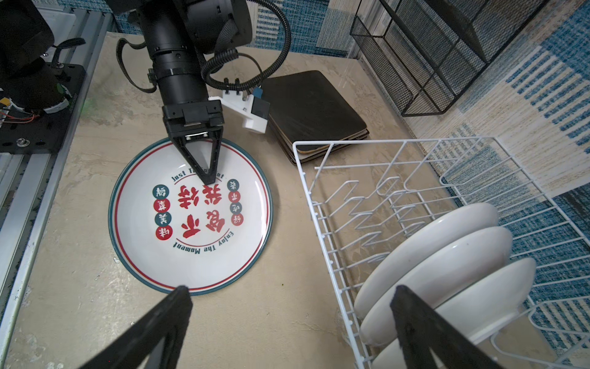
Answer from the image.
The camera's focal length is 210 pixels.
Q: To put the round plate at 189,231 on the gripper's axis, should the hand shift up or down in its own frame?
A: down
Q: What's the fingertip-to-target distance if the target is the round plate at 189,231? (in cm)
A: 24.9
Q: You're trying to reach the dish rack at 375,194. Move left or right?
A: right
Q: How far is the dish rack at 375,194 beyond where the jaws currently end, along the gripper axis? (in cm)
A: 30.5
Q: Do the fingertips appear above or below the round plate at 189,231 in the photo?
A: below
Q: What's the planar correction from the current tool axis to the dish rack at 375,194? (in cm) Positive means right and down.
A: (17.6, 12.4)
